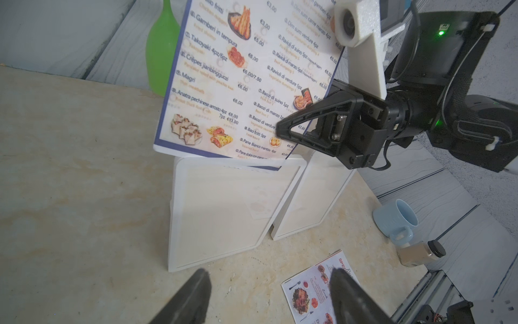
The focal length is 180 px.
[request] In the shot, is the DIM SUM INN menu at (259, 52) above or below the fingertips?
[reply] The DIM SUM INN menu at (259, 52) appears above the fingertips in the shot.
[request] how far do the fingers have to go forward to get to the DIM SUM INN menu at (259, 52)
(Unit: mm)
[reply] Close to 114mm.
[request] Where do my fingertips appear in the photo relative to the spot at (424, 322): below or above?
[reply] In the photo, the fingertips are above the spot at (424, 322).
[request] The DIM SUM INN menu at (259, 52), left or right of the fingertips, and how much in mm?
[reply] Close to 4mm left.
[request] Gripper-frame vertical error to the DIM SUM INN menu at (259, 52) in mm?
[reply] 103mm up.
